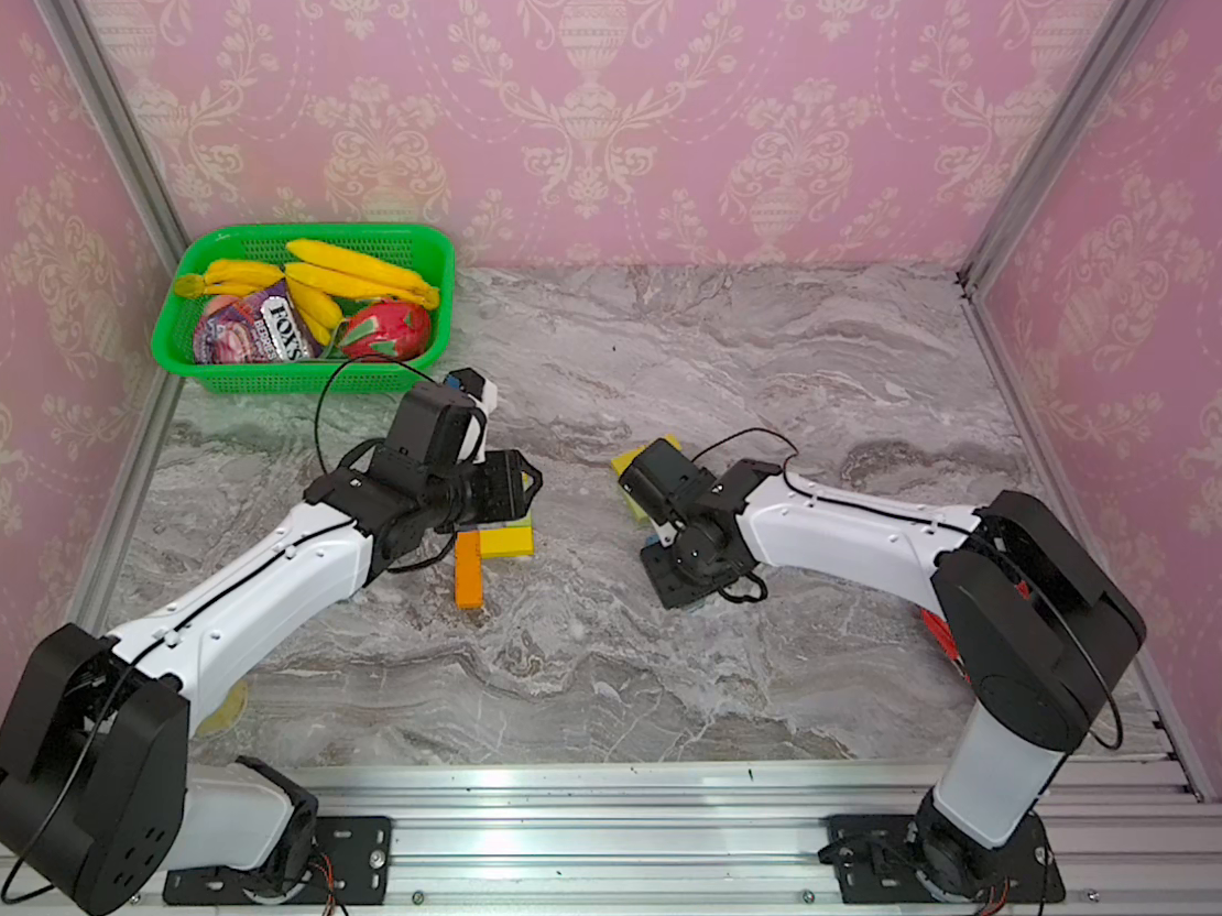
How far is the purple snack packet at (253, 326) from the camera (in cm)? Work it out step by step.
Real span ≈ 13.9 cm
Edge pixels: (198, 333), (308, 318)
Span in pixels = √((308 − 198)² + (333 − 318)²) = 111 px
Focal length ≈ 820 px
Depth = focal length × real span / span in pixels = 820 × 13.9 / 111 = 102.7 cm
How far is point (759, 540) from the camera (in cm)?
63.9
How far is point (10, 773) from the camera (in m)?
0.434
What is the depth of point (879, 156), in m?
1.096
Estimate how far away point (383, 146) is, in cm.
108.7
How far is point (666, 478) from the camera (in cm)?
74.5
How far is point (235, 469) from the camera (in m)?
1.030
